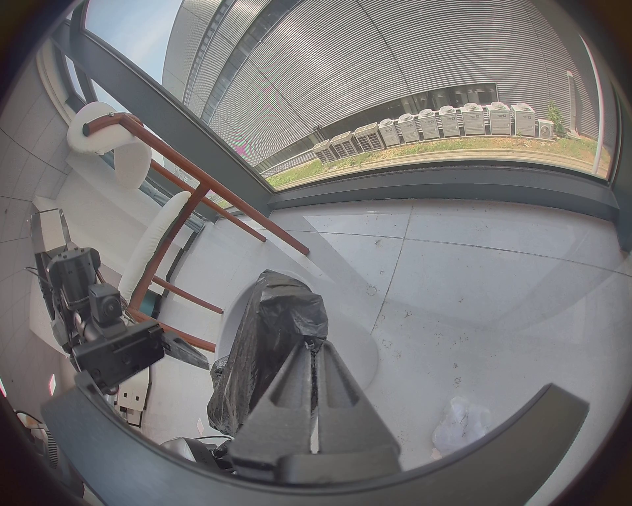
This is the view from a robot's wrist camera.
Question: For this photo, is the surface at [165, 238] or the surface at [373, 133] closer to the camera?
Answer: The surface at [165, 238].

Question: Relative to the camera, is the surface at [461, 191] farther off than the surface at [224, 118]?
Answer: No.

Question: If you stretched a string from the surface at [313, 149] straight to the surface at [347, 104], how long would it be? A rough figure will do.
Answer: 225 mm.

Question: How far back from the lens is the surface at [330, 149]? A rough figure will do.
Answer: 558 mm.

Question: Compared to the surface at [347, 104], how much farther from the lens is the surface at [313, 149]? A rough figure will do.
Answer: 200 mm.

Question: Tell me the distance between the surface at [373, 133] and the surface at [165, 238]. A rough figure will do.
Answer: 652 mm.

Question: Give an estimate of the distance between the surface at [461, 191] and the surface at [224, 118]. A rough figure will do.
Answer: 909 mm.

